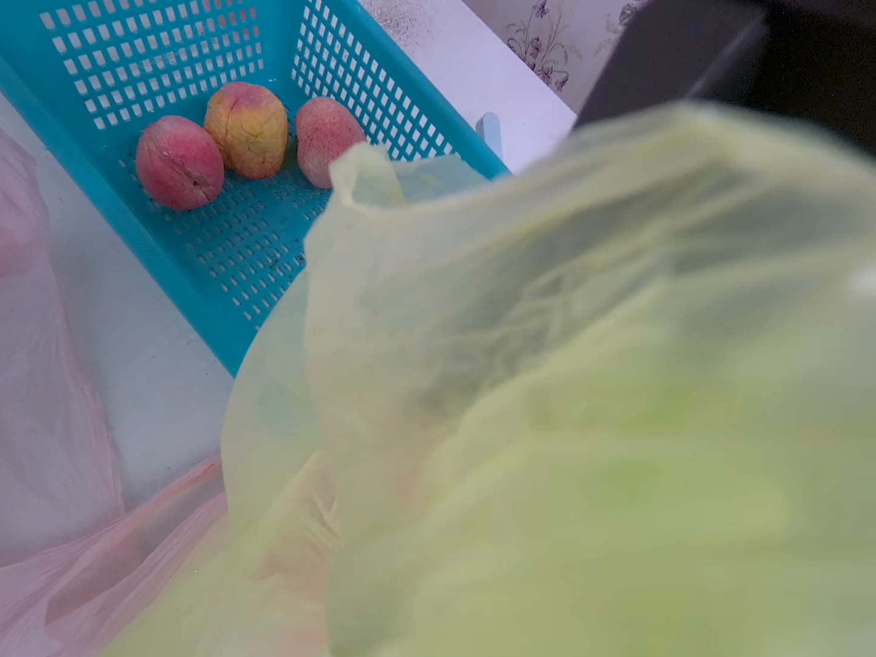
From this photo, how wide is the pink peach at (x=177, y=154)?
6 cm

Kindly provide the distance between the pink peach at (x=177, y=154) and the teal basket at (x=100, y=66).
10 cm

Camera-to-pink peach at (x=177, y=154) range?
30 cm

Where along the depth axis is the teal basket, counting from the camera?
31 cm

